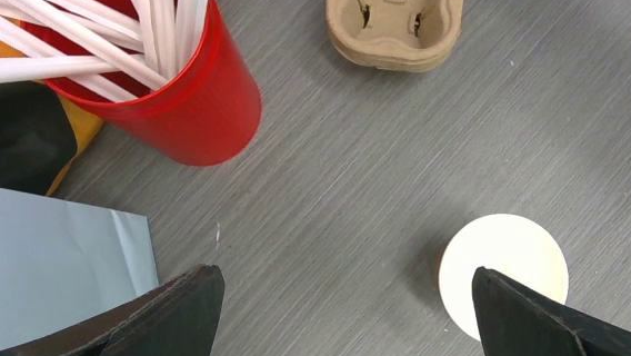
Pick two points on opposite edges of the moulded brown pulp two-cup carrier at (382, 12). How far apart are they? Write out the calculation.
Physical span ~ 10.3 cm
Edges: (327, 12), (461, 12)
Span in pixels = 461 - 327 = 134 px
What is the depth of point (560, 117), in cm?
39.7
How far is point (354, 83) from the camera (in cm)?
39.6
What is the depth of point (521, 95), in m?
0.398
